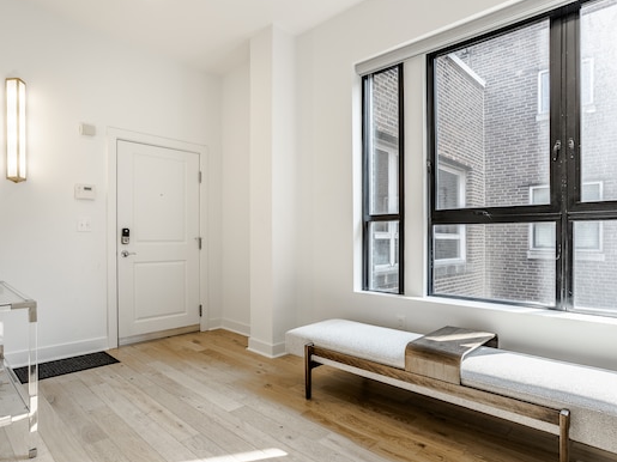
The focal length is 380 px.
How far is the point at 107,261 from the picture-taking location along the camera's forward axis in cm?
355

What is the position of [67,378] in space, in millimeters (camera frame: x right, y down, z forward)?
(-1782, 1095, 2793)

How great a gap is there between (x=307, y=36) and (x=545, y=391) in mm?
3276

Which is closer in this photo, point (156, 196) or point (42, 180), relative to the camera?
point (42, 180)

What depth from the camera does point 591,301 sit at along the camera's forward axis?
218cm

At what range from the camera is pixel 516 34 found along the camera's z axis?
8.16ft

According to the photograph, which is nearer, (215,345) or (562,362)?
(562,362)

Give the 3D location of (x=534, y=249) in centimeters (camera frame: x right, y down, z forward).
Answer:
(139, 12, 238)

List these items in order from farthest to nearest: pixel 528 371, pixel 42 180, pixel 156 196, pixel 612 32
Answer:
pixel 156 196, pixel 42 180, pixel 612 32, pixel 528 371

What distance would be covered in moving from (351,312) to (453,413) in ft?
3.65

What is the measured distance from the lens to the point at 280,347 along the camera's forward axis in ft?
11.3

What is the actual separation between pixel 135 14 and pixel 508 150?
3.11m

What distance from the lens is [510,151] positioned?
2496mm

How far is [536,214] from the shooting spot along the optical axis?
236 centimetres

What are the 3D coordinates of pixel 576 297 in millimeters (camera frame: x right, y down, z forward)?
(1533, 382, 2223)

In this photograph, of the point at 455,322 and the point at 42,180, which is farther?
the point at 42,180

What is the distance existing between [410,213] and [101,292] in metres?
2.84

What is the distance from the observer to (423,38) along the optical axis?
110 inches

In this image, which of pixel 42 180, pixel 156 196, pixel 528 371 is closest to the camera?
pixel 528 371

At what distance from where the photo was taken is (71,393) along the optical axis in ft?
8.33

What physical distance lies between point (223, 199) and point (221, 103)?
1.10 meters

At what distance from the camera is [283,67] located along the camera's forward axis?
351 cm

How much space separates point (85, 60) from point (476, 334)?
3.85 metres
